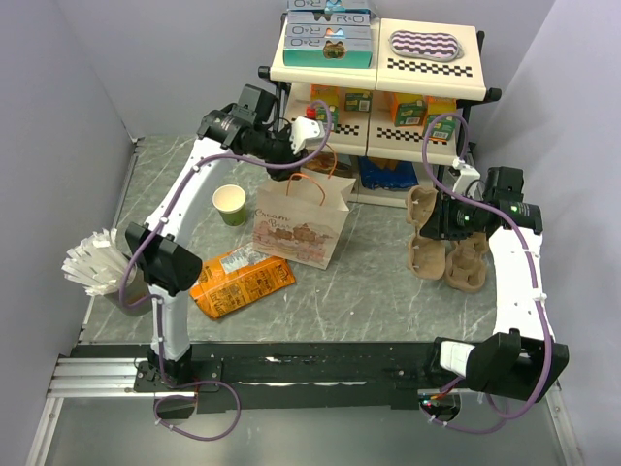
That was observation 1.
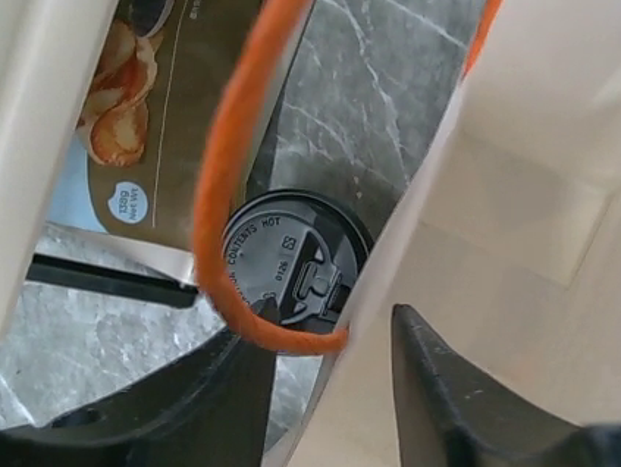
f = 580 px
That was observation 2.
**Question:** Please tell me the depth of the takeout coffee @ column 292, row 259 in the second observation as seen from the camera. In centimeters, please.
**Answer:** 30.2 cm.

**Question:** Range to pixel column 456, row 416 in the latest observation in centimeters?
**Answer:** 7.6 cm.

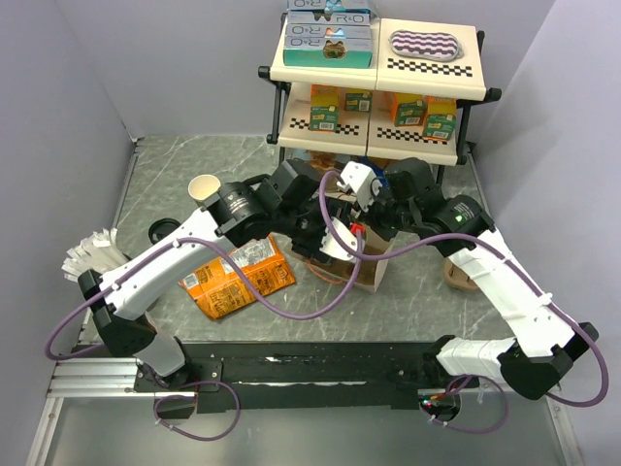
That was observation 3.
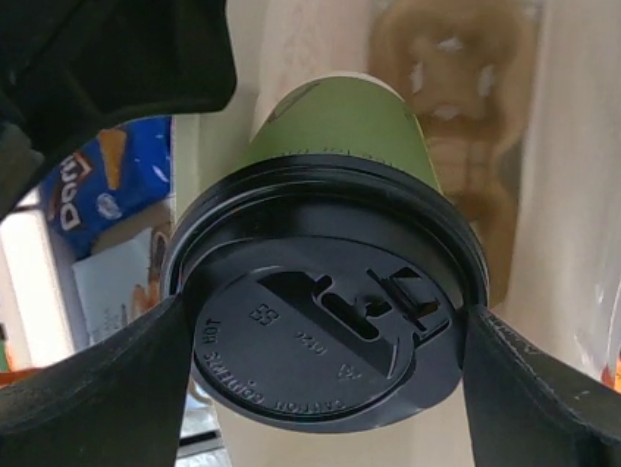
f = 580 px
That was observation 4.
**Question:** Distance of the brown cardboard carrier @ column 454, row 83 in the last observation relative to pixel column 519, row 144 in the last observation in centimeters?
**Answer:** 5.4 cm.

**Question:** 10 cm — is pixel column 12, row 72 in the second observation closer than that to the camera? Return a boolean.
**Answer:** False

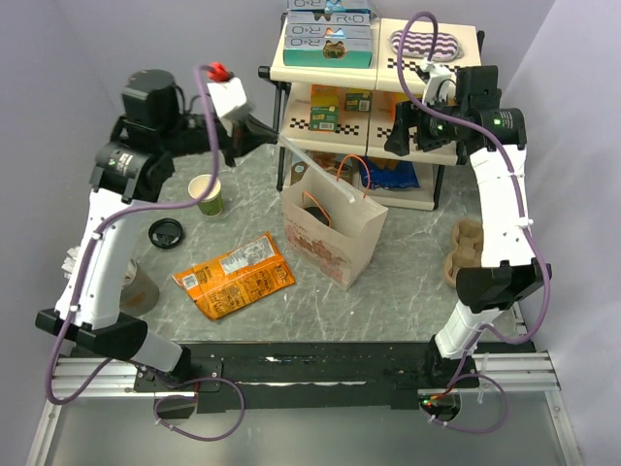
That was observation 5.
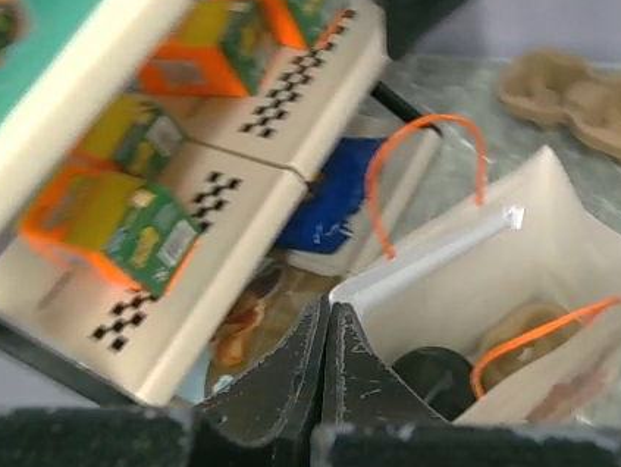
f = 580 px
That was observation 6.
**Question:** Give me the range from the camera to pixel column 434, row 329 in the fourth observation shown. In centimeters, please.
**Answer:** 14.0 cm.

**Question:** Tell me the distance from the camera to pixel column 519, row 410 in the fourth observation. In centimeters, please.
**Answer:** 10.1 cm.

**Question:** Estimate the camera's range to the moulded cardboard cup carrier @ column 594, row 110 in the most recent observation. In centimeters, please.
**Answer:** 66.3 cm.

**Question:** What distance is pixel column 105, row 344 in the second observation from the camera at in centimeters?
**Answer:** 45.6 cm.

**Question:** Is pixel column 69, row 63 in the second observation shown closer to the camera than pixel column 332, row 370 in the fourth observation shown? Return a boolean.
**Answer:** False

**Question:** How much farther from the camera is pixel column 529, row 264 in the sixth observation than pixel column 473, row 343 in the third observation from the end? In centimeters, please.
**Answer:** 36.5 cm.

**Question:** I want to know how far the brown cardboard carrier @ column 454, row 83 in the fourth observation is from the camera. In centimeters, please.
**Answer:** 34.7 cm.

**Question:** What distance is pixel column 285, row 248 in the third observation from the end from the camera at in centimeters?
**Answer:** 12.9 cm.

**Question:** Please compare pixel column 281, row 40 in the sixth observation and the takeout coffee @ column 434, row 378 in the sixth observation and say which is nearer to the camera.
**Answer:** The takeout coffee @ column 434, row 378 in the sixth observation.

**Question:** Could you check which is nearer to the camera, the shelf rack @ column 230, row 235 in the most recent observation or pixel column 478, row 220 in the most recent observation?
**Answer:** Pixel column 478, row 220 in the most recent observation.

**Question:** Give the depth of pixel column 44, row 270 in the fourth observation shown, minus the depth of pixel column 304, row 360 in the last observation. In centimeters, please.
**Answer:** 29.2 cm.

